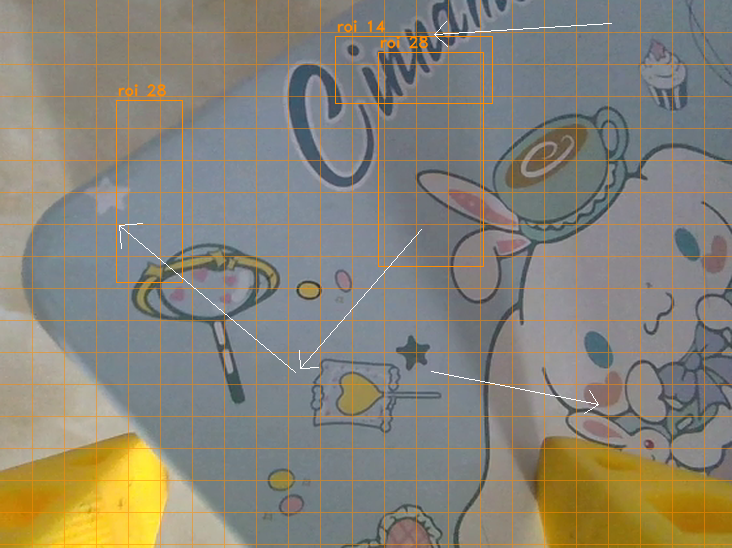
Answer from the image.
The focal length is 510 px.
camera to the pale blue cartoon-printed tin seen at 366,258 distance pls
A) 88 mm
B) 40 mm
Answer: A
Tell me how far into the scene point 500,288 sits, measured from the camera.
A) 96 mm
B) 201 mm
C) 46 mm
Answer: A
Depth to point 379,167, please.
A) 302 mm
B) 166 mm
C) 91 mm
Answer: C
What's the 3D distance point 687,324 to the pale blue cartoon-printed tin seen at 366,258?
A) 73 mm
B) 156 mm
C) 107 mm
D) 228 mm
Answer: A
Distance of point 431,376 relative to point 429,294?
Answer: 14 mm
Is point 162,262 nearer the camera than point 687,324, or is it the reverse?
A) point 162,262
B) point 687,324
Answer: A
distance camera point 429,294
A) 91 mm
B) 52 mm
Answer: A
